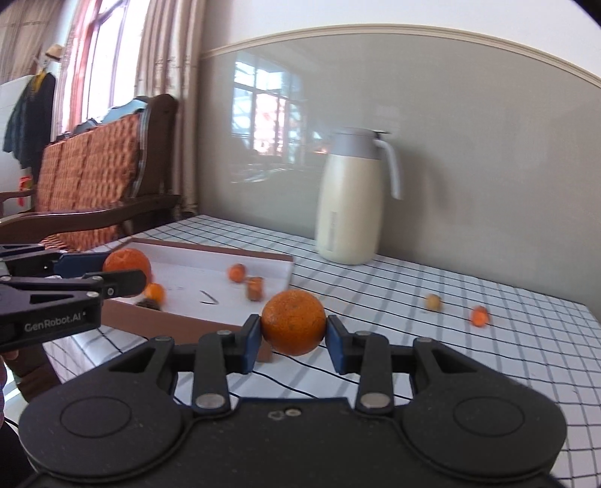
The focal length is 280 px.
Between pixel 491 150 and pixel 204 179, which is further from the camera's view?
pixel 204 179

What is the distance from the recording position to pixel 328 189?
1.754 ft

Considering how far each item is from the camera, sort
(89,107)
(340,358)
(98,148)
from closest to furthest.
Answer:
(340,358)
(98,148)
(89,107)

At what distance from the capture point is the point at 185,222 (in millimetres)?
771

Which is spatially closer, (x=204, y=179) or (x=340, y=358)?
(x=340, y=358)

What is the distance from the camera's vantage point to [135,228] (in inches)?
28.86

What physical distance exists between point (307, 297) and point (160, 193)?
810 mm

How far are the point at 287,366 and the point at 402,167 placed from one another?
495 mm

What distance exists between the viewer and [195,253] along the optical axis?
480 millimetres

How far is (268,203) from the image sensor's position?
30.42 inches

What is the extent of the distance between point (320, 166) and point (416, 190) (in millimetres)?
242

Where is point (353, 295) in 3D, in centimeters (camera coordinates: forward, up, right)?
(44.6, -6.5, 9.7)

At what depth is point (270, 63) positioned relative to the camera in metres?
0.643

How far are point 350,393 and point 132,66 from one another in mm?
1687

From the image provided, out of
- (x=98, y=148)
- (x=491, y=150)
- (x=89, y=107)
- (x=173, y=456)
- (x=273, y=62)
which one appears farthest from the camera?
(x=89, y=107)

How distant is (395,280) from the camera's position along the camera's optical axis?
0.501 meters

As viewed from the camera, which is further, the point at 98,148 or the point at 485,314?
the point at 98,148

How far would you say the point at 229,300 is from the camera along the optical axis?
0.404 meters

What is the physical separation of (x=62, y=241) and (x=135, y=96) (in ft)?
2.469

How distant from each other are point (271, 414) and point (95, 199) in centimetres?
107.7

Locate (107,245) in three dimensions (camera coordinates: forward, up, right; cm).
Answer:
(56.7, 2.4, -44.4)

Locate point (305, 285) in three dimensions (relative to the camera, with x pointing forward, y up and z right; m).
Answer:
(0.474, -0.050, 0.020)

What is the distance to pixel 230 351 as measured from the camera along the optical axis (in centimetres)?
9.2
